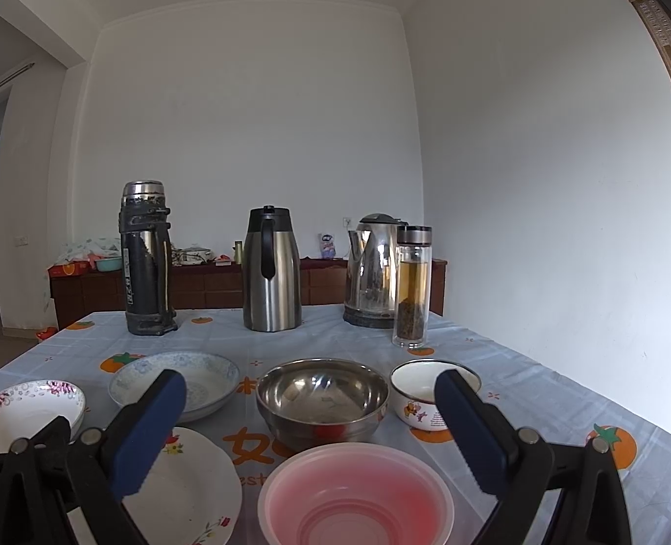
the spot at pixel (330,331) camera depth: 61.4 cm
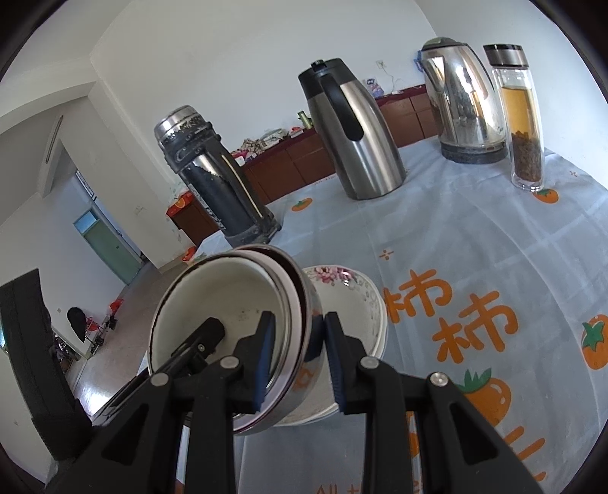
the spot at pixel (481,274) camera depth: 18.3 cm
